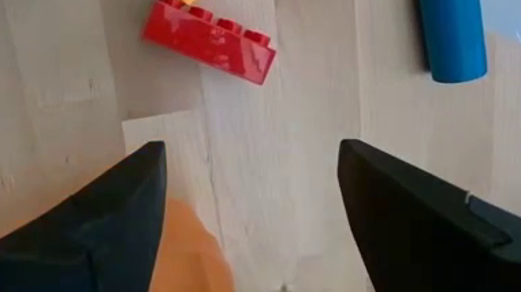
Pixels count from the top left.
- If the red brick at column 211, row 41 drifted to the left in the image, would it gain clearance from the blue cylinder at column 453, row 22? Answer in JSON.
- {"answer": "yes"}
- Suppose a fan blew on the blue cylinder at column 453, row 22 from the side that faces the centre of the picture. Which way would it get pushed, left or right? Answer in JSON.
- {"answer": "right"}
